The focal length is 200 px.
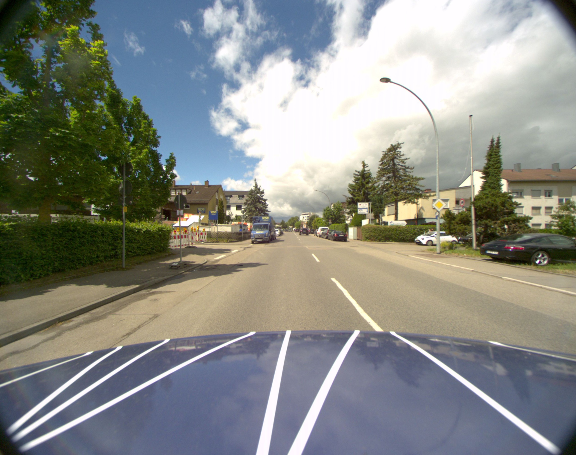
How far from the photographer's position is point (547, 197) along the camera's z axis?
31.8 m

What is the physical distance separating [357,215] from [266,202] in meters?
24.8

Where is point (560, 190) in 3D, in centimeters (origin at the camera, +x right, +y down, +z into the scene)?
(4266, -619, 3183)

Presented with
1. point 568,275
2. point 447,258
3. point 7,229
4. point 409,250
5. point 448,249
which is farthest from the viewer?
point 409,250

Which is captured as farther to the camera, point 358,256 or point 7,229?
point 358,256

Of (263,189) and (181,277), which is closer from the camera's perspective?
(181,277)

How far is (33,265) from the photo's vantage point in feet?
17.3

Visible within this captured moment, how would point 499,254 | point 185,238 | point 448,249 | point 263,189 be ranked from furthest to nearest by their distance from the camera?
point 263,189 → point 185,238 → point 448,249 → point 499,254

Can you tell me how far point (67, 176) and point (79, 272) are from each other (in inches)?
129

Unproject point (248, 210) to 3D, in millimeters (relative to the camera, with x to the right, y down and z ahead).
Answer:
(-8993, -4409, 45080)

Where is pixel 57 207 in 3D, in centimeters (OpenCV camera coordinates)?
(-706, -68, 616)

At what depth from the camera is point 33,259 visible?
5243 millimetres

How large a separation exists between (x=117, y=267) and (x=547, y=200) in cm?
5322

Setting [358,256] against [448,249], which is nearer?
[358,256]

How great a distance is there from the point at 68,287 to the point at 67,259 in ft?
3.74

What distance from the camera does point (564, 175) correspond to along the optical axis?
1302 inches

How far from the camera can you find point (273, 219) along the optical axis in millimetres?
26284

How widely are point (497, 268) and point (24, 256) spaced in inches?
609

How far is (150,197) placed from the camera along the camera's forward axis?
11.6 m

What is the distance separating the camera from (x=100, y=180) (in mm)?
5982

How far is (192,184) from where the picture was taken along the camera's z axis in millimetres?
44380

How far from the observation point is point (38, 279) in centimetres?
552

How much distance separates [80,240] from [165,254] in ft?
15.4
